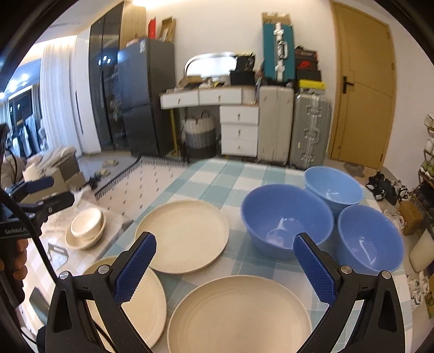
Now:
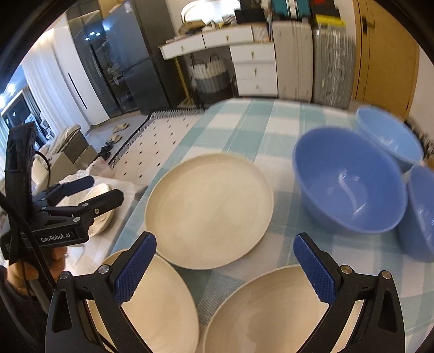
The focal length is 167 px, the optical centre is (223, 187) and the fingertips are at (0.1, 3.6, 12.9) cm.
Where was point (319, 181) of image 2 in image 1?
[264, 223]
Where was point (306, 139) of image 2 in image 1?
[255, 193]
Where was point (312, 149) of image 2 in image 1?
[259, 200]
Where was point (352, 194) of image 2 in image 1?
[290, 231]
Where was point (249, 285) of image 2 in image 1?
[207, 286]
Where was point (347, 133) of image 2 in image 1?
[290, 188]
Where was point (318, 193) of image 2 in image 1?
[263, 231]
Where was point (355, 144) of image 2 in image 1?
[294, 195]
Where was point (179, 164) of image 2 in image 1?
[164, 205]
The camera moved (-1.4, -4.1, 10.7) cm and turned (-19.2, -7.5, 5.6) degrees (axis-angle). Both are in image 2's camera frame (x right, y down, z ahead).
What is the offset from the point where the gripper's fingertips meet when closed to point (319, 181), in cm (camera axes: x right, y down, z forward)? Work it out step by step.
In image 1: (264, 223)
Lens distortion: too large to triangulate
Estimated depth ≈ 23.9 cm
Right of the camera ≈ 15.6 cm
Down from the camera ≈ -1.0 cm
From the fingertips = (right, down, depth) - fingertips = (15.6, -1.0, 23.9) - (0.1, 3.6, 12.9) = (15.5, -4.6, 11.0) cm
Between the fingers? no
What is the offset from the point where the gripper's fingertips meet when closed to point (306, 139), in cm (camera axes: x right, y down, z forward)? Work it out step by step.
In image 1: (255, 193)
Lens distortion: too large to triangulate
Estimated depth ≈ 20.6 cm
Right of the camera ≈ 11.5 cm
Down from the camera ≈ -6.7 cm
From the fingertips = (right, down, depth) - fingertips = (11.5, -6.7, 20.6) - (0.1, 3.6, 12.9) = (11.4, -10.3, 7.7) cm
Between the fingers? no
